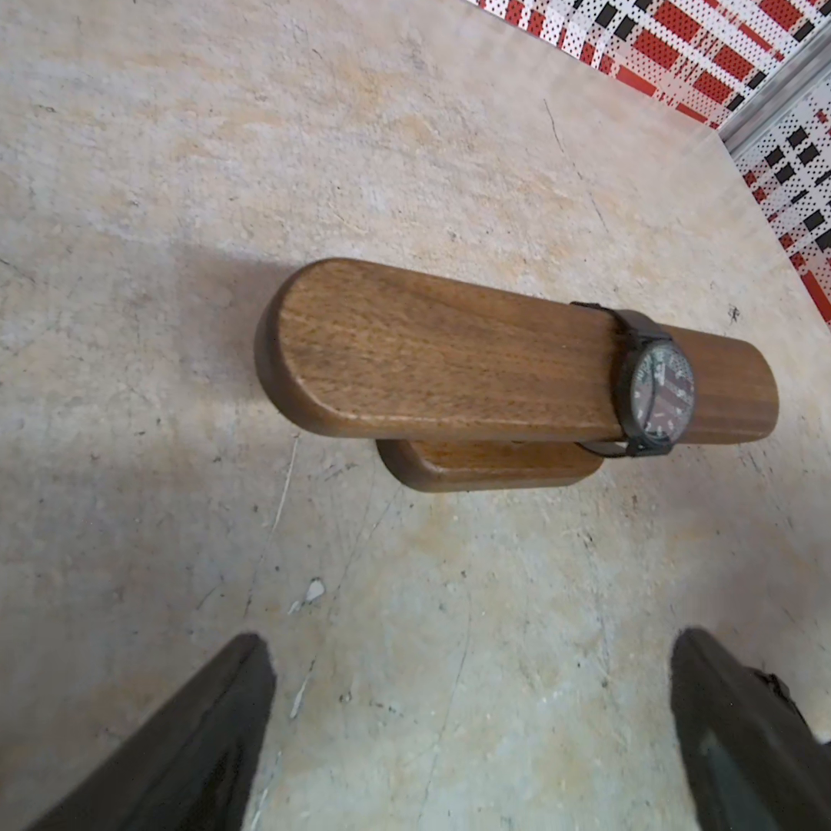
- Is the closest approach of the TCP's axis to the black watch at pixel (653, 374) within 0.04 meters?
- nope
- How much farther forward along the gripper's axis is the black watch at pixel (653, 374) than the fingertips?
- approx. 4.5 inches
